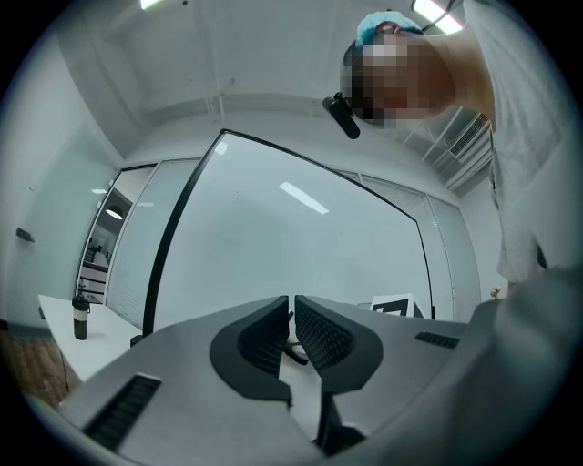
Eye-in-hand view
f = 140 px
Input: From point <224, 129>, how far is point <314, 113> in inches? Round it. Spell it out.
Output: seventy-six inches
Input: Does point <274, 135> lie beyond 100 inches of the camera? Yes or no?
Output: no
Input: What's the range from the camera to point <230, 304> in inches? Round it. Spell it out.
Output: nine inches
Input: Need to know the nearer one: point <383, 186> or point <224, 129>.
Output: point <224, 129>
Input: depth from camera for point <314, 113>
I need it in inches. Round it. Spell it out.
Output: sixty-two inches
